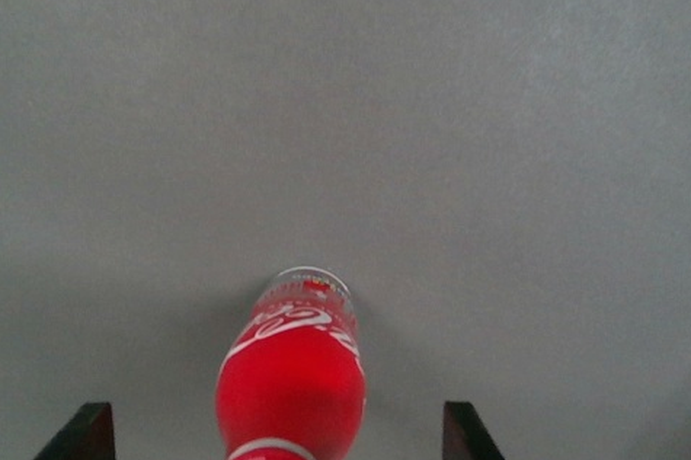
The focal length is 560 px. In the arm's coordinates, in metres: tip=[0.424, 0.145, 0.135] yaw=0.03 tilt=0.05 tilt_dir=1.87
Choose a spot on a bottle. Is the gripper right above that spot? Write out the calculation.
Bottle: at (290, 383)
Where the gripper would land: (279, 380)
Gap right in the picture ≈ 0.004 m
Gap up in the picture ≈ -0.001 m
Picture right, in the arm's axes = (cos(yaw), sin(yaw)) = (cos(0.03), sin(0.03)) = (1.000, 0.030)
Picture up, in the arm's axes = (-sin(yaw), cos(yaw)) = (-0.030, 1.000)
Move = gap right × picture right + gap up × picture up = 0.004 × (1.000, 0.030) + (-0.001) × (-0.030, 1.000) = (0.004, -0.001) m
Target = tip + move = (0.424, 0.145) + (0.004, -0.001) = (0.428, 0.144) m
Length of the move = √(0.004² + (-0.001)²) = 0.004 m
Lined up (within 0.02 m)? 0.004 < 0.02, so yes
